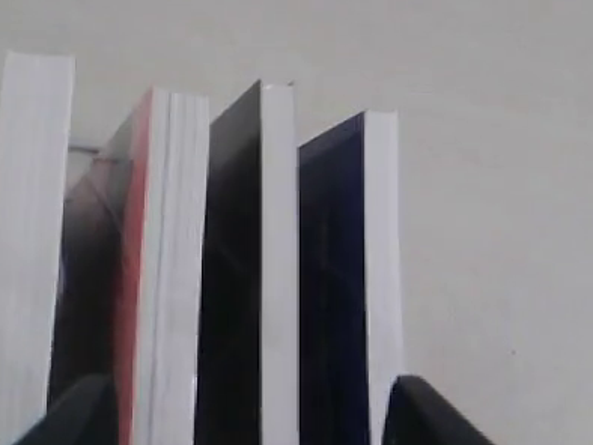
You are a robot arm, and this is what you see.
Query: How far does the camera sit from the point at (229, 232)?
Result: 0.225 meters
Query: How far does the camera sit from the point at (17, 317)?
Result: 0.178 meters
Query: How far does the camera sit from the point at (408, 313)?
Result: 0.453 meters
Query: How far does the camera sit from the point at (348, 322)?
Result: 0.219 meters
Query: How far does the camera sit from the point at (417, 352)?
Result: 0.450 meters
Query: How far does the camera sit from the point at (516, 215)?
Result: 0.495 meters
